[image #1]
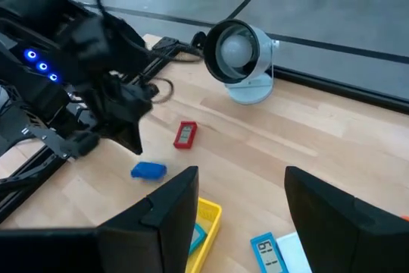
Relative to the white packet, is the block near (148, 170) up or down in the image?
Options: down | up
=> up
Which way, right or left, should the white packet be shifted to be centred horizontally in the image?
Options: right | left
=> left
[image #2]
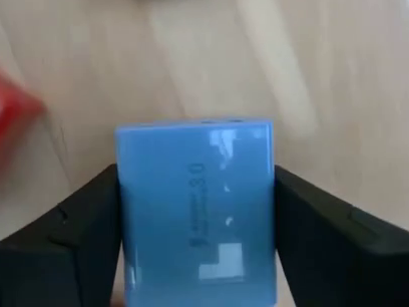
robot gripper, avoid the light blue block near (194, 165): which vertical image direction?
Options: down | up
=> down
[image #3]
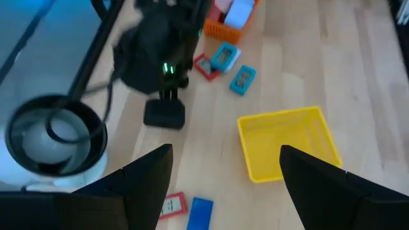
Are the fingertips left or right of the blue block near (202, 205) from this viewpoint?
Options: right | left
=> right
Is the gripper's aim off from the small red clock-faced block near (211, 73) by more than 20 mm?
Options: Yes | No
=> No
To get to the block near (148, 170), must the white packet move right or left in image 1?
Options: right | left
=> left
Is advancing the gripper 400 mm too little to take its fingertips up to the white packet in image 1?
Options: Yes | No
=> No
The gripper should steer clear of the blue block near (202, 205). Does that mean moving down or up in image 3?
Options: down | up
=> up
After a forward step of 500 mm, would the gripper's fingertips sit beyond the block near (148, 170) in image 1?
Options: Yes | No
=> Yes
